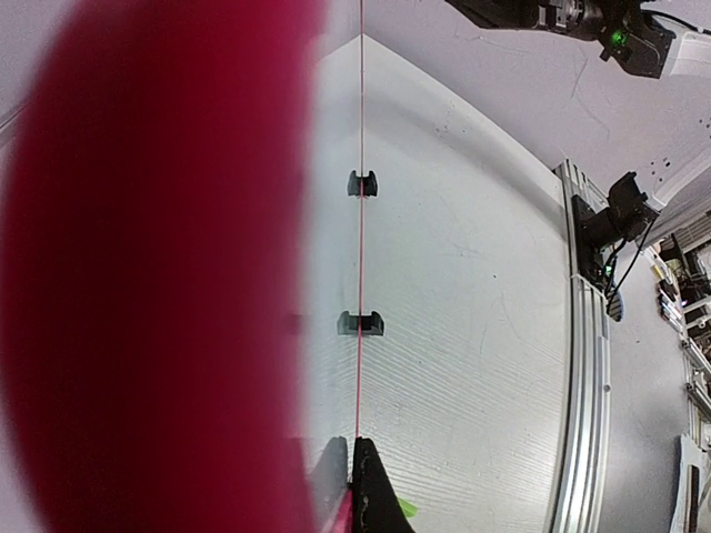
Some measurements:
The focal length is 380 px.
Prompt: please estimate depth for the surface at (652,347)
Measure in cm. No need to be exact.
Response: 57 cm.

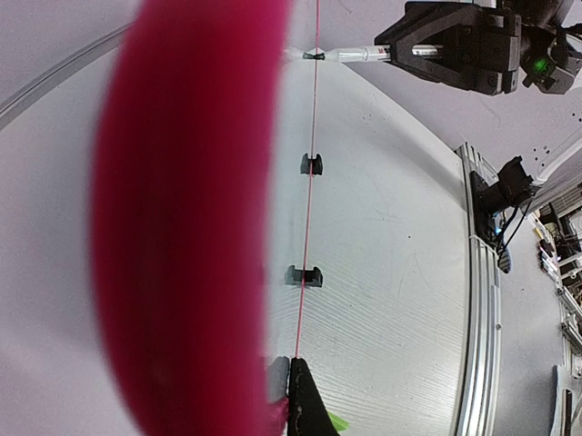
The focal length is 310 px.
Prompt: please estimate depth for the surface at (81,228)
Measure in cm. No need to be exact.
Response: 26 cm.

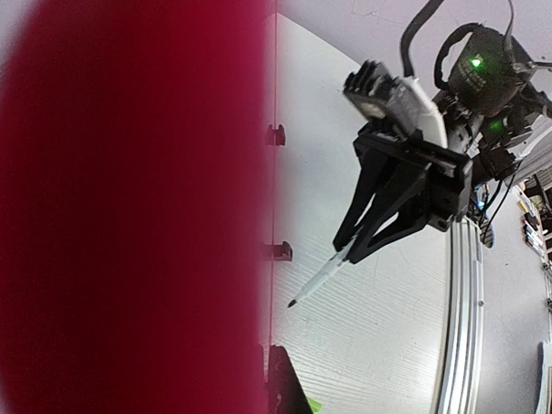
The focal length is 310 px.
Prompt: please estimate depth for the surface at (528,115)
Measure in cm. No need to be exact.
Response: 23 cm.

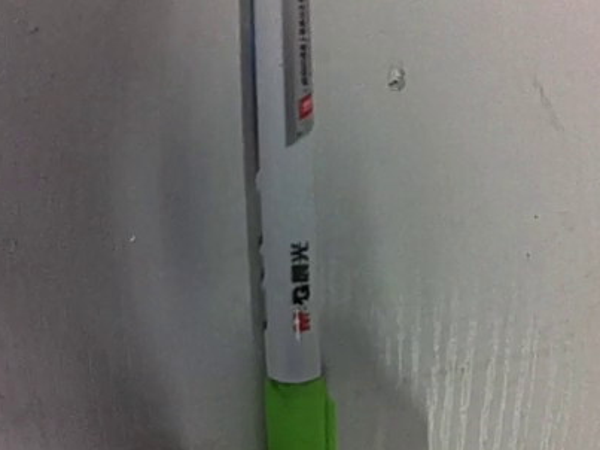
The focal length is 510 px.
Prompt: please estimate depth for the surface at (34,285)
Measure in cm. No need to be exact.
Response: 9 cm.

